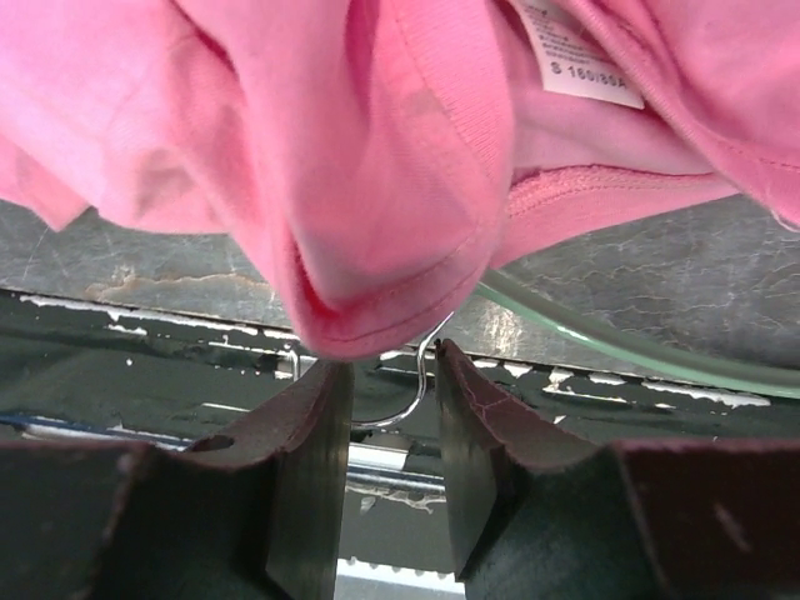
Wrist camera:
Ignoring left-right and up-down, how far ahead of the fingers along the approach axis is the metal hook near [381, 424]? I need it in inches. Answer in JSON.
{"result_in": 0.3}

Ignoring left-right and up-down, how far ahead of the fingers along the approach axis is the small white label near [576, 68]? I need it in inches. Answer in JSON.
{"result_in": 1.1}

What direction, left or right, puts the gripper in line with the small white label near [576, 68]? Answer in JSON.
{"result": "right"}

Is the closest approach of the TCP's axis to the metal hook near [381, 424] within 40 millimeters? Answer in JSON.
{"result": false}

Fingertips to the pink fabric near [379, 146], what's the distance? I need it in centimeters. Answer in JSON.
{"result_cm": 7.1}

